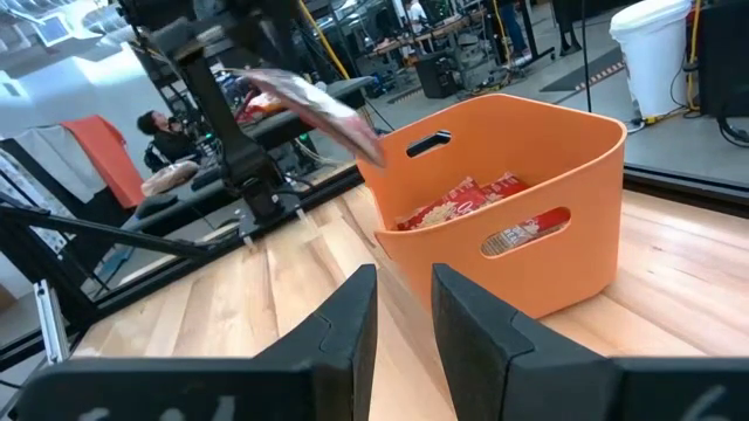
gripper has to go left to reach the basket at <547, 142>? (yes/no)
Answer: No.
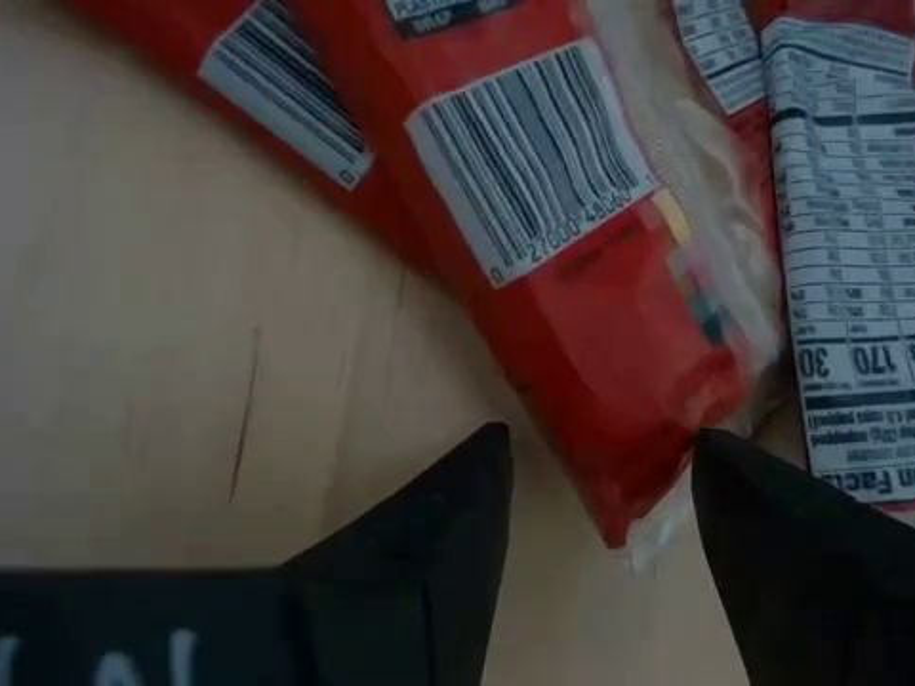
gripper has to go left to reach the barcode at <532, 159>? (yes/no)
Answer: Yes.
